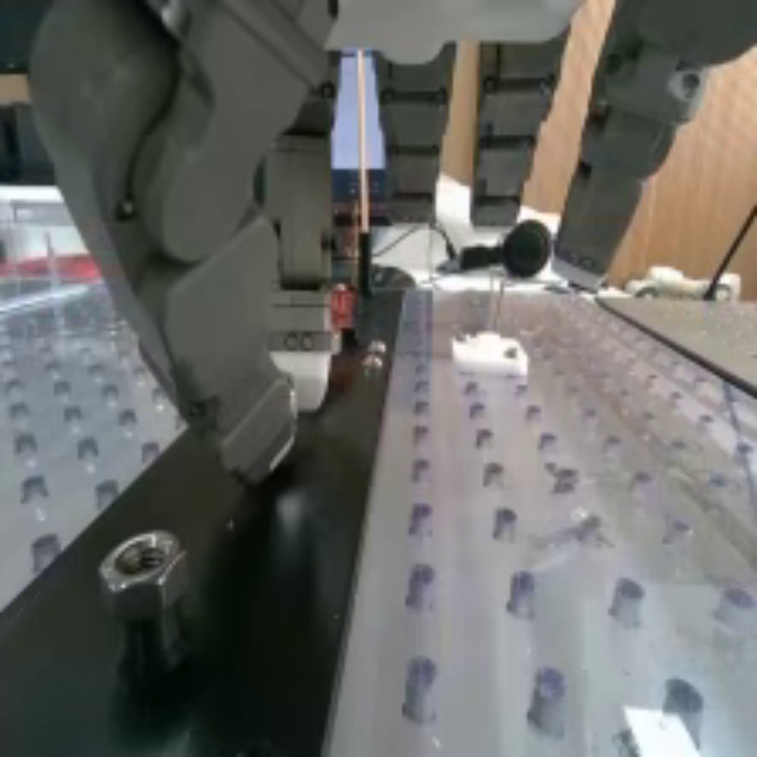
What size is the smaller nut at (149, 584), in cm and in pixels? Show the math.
Actual span ≈ 1.3 cm
Edges: (128, 541), (162, 611)
Span in the image = √((162 − 128)² + (611 − 541)²) = 78 px
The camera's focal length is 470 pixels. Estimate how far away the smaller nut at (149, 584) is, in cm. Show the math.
Depth = focal length × actual span ÷ span in the image = 470 × 1.3 ÷ 78 = 7.8 cm
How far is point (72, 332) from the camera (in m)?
0.31
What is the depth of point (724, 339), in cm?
32.6
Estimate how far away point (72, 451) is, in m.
0.17
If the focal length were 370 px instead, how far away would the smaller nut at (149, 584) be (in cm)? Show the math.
Depth = focal length × actual span ÷ span in the image = 370 × 1.3 ÷ 78 = 6.2 cm
